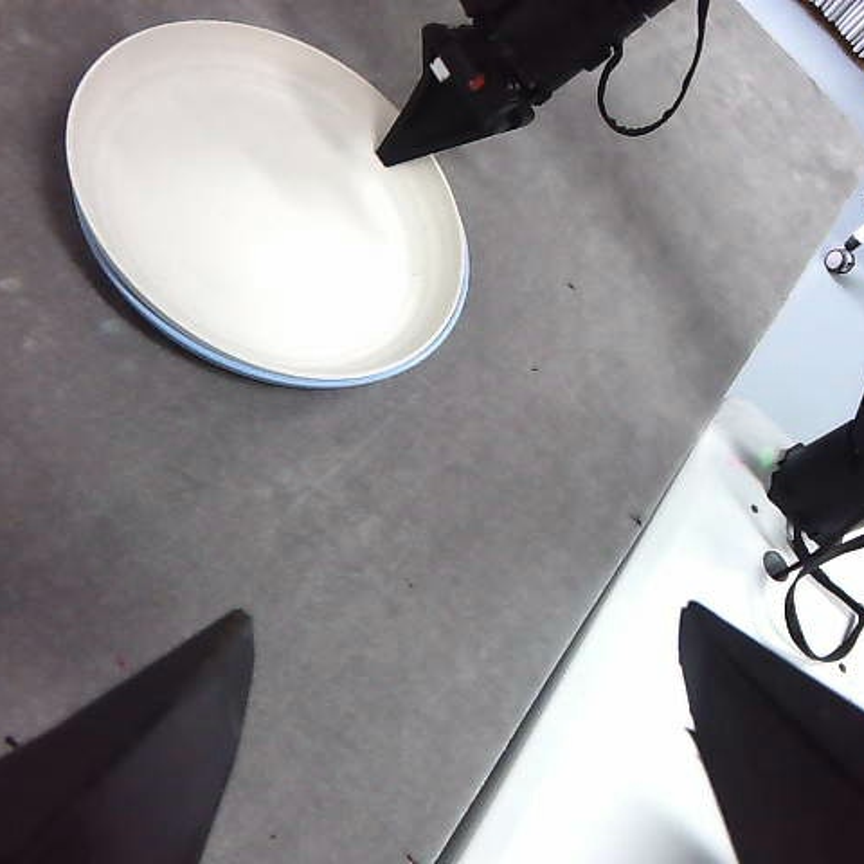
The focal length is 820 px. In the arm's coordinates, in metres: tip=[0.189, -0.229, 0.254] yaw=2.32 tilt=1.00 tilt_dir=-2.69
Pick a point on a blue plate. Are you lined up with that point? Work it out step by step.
Blue plate: at (123, 278)
Spot straight below the gripper: (211, 833)
Error right in the picture ≈ -0.078 m
Error up in the picture ≈ 0.209 m
Picture right, in the arm's axes = (cos(yaw), sin(yaw)) = (cos(2.32), sin(2.32)) = (-0.681, 0.732)
Picture up, in the arm's axes = (-sin(yaw), cos(yaw)) = (-0.732, -0.681)
Move = error right × picture right + error up × picture up = -0.078 × (-0.681, 0.732) + 0.209 × (-0.732, -0.681) = (-0.100, -0.199) m
Target = tip + move = (0.189, -0.229) + (-0.100, -0.199) = (0.089, -0.428) m
Length of the move = √((-0.100)² + (-0.199)²) = 0.223 m
Lined up (within 0.02 m)? 0.223 ≥ 0.02, so no
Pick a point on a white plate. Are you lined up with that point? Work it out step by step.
White plate: at (260, 189)
Spot straight below the gripper: (211, 833)
Error right in the picture ≈ -0.029 m, ignoring height (the point only appears right of the landing spot because of the viewpoint)
Error up in the picture ≈ 0.305 m
Picture right, in the arm's axes = (cos(yaw), sin(yaw)) = (cos(2.32), sin(2.32)) = (-0.681, 0.732)
Picture up, in the arm's axes = (-sin(yaw), cos(yaw)) = (-0.732, -0.681)
Move = error right × picture right + error up × picture up = -0.029 × (-0.681, 0.732) + 0.305 × (-0.732, -0.681) = (-0.204, -0.229) m
Target = tip + move = (0.189, -0.229) + (-0.204, -0.229) = (-0.015, -0.458) m
Length of the move = √((-0.204)² + (-0.229)²) = 0.307 m
Lined up (within 0.02 m)? 0.307 ≥ 0.02, so no
